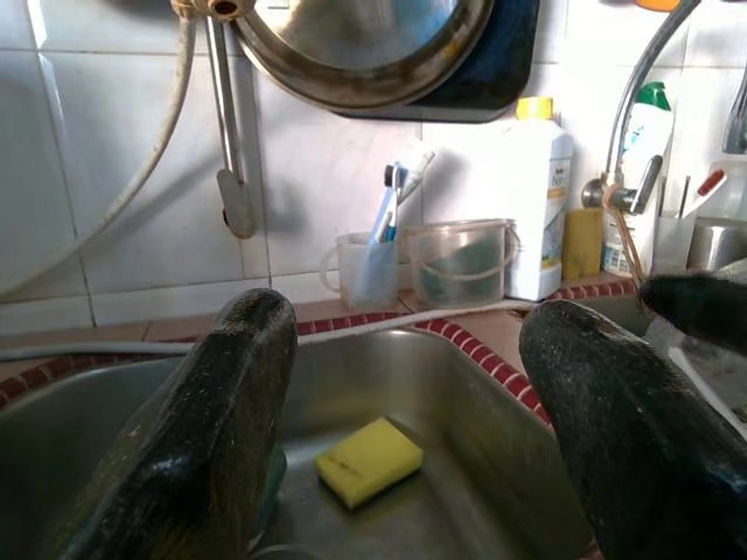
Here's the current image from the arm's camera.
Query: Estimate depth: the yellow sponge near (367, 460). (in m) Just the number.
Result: 0.468
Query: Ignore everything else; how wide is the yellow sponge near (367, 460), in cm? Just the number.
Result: 9.5
